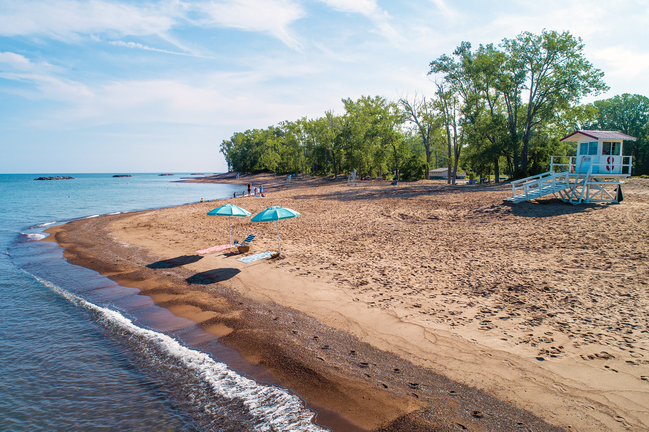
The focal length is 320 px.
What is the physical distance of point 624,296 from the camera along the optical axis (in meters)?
8.07

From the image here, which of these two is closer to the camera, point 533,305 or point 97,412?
point 97,412

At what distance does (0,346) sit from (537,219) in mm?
19962

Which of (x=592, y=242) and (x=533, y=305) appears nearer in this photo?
(x=533, y=305)

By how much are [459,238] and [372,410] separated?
10.5 metres

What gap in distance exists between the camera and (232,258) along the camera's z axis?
1334 cm

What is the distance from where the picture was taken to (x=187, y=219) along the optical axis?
23.0 meters

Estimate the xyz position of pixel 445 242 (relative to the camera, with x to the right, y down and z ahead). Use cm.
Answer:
(512, 112, 1364)

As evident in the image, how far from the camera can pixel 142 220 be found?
24.6 meters

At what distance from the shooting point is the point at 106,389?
20.8 feet

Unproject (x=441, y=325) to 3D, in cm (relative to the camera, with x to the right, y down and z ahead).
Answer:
(269, 252, 740)

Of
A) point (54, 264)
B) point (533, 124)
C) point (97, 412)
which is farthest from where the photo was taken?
point (533, 124)

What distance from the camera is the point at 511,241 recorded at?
1307 centimetres

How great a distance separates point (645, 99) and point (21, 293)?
82.8 meters

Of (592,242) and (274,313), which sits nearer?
(274,313)

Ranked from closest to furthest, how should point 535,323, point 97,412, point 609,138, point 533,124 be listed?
point 97,412 < point 535,323 < point 609,138 < point 533,124

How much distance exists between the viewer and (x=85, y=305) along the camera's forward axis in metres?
10.1

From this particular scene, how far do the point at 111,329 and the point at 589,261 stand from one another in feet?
47.0

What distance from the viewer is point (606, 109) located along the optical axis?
5791 centimetres

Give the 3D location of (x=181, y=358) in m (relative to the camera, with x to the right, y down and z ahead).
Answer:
(-3.13, 3.11, 7.05)

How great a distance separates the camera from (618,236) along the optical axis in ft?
39.7

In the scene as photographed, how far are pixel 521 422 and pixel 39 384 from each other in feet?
29.5

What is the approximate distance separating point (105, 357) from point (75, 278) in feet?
23.4
